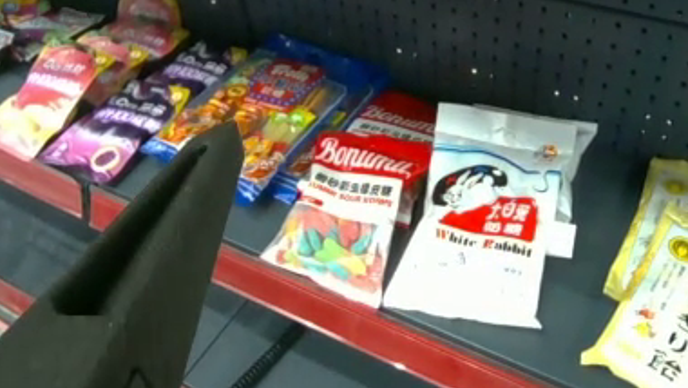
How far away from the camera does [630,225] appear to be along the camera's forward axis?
1.847 feet

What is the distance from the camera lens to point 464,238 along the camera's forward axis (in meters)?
0.535

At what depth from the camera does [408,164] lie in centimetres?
59.1

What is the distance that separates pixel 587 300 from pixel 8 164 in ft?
2.198

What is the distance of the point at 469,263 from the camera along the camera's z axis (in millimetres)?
524

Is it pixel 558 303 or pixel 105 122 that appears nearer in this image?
pixel 558 303

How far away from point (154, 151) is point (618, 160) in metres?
0.512

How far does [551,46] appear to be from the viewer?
23.12 inches

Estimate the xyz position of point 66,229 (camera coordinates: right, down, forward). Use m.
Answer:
(-0.509, 0.065, 1.190)

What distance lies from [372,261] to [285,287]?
8.7cm

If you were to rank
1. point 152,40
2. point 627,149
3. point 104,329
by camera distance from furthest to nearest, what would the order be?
point 152,40 > point 627,149 > point 104,329

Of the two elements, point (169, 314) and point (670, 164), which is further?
point (670, 164)

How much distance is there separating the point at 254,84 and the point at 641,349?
0.504 metres

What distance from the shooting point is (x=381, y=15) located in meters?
0.680

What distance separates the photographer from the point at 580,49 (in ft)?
1.881

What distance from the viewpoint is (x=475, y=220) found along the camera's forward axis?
1.770 feet

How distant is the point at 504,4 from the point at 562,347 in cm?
33.8

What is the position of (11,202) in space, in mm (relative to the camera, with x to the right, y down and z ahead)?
(-636, 15, 1252)

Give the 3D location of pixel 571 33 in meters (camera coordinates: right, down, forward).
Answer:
(0.229, -0.160, 0.566)

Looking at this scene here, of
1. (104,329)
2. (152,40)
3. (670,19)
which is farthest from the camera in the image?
(152,40)

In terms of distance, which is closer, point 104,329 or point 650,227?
point 104,329

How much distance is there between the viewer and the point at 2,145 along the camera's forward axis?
75.6 centimetres

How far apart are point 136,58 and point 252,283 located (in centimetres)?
38.4
